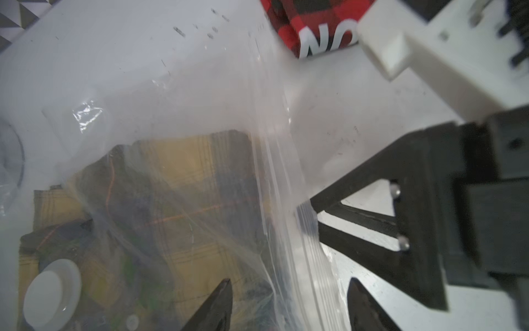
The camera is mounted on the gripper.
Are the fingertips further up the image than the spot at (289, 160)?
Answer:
Nope.
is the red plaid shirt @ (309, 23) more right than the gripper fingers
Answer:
yep
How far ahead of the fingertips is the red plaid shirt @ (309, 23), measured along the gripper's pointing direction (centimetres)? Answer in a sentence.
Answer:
Along the gripper's pointing direction, the red plaid shirt @ (309, 23) lies ahead of the fingertips by 17 centimetres.
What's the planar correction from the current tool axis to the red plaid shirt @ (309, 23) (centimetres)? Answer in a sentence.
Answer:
Aligning the claw with the red plaid shirt @ (309, 23) in the gripper's frame takes 4 centimetres to the right and 13 centimetres up.
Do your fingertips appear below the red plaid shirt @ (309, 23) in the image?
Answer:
Yep.
